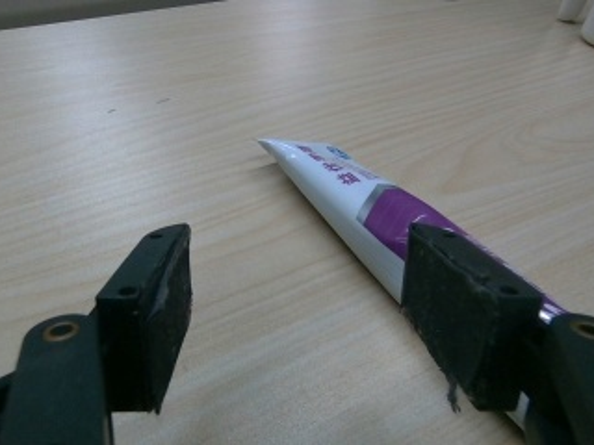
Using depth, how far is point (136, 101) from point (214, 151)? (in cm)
7.9 cm.
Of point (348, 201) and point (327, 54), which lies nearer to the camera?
Point (348, 201).
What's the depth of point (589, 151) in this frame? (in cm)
23.5 cm.
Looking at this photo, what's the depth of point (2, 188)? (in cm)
18.0 cm.
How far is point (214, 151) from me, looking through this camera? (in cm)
21.3 cm.
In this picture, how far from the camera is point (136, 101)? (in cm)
25.0 cm.
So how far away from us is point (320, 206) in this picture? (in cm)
16.7 cm.
